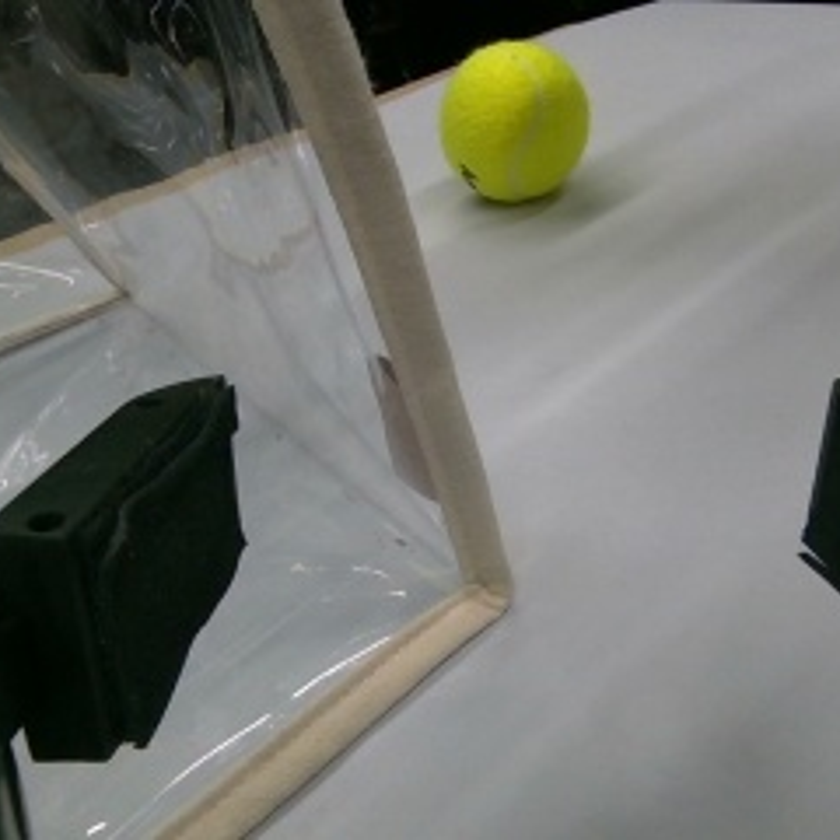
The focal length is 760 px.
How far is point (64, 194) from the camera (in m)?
0.277
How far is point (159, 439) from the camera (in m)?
0.085
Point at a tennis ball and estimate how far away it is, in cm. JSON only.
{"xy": [516, 110], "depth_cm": 30.7}
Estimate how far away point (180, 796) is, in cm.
15.0
